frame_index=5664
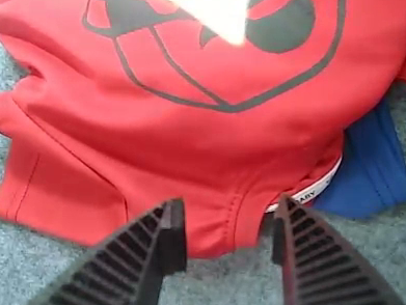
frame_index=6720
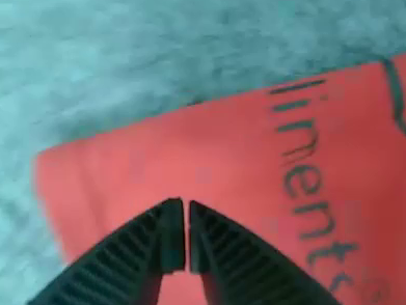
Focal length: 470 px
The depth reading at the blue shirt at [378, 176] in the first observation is twenty-five centimetres.
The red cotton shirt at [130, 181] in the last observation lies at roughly sixteen centimetres from the camera.
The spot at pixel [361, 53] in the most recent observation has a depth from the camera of fifteen centimetres.
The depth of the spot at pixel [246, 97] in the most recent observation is fifteen centimetres.
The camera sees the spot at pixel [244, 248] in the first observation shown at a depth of twenty-seven centimetres.
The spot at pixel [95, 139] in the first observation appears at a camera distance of twenty-four centimetres.
